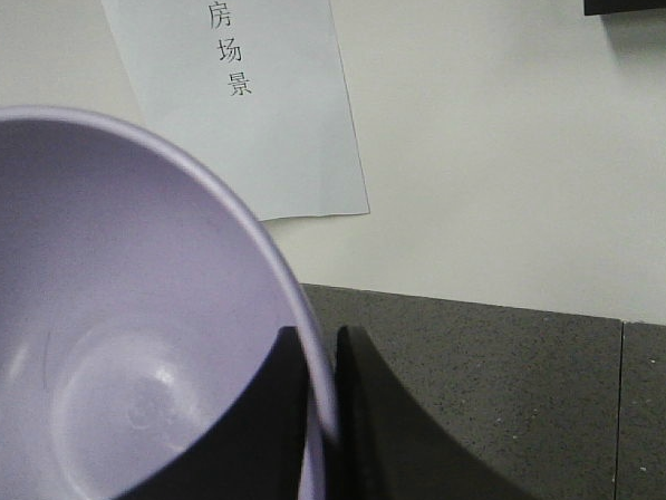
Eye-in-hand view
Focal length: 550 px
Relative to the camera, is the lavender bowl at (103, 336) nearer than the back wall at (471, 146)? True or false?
True.
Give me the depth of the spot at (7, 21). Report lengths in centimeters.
67.4
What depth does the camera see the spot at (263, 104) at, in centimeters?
54.9
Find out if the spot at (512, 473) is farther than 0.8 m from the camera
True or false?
False.
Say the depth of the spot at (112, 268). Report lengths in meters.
0.158
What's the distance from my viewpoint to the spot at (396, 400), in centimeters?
8.9
